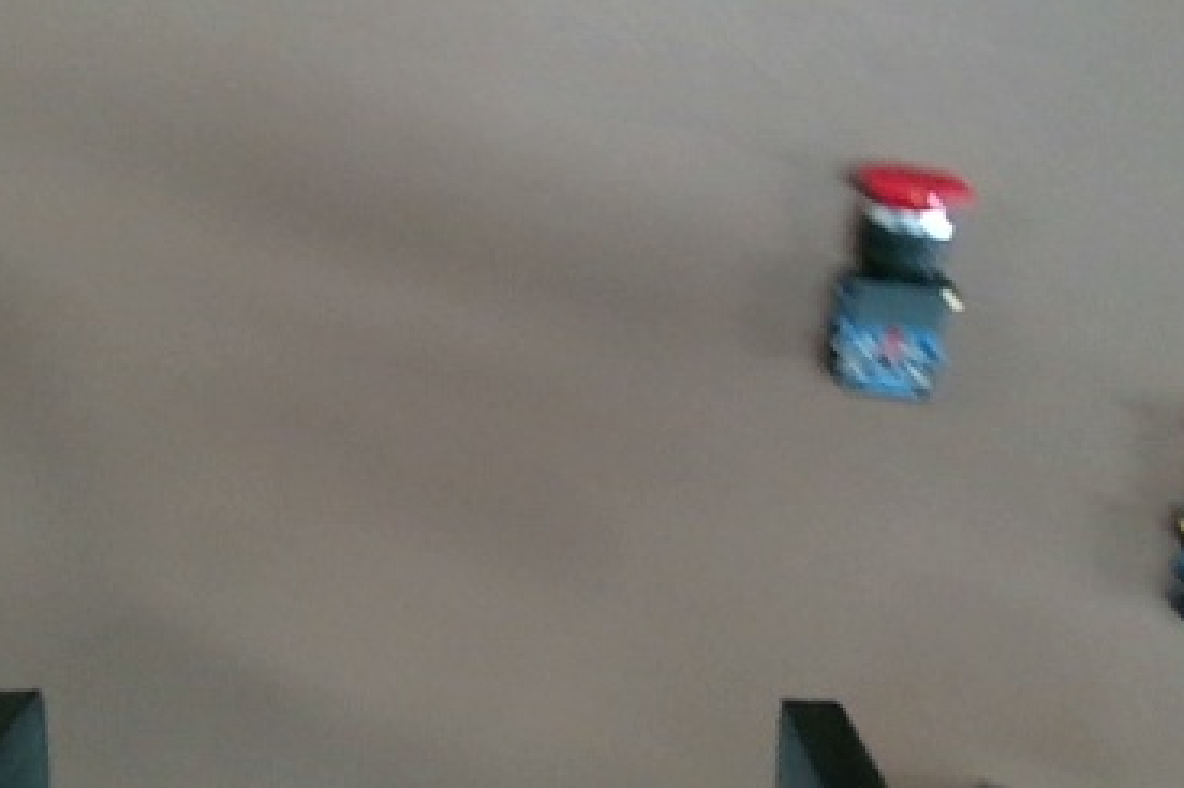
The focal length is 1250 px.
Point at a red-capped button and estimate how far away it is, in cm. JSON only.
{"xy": [896, 184], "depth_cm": 42.7}
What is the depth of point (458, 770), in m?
0.510
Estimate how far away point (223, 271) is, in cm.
47.5
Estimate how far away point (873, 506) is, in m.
0.473
